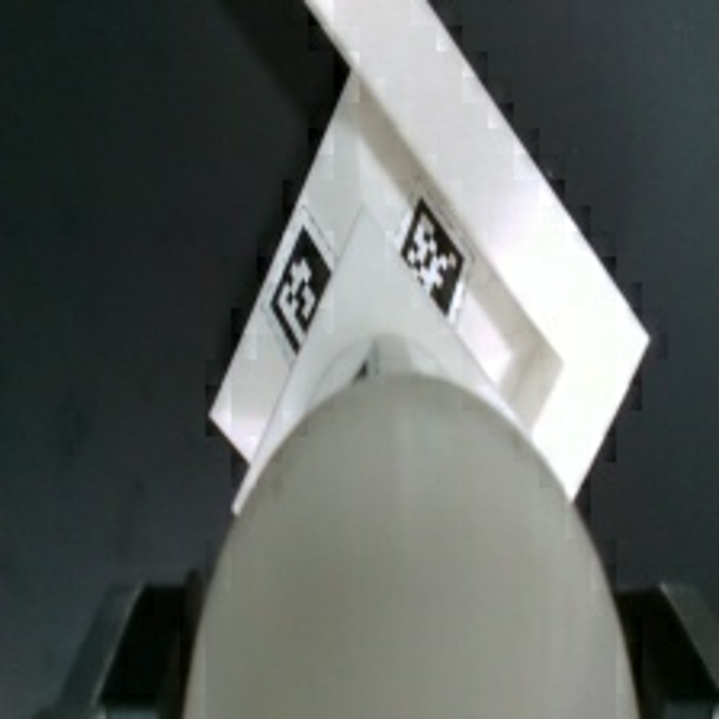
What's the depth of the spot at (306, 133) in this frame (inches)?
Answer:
About 7.2 in.
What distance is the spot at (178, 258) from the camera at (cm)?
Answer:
About 18.7 cm.
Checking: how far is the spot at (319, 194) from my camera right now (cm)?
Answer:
About 17.3 cm.
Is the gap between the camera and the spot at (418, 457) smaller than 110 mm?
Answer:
Yes.
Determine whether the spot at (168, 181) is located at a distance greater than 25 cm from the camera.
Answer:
No.
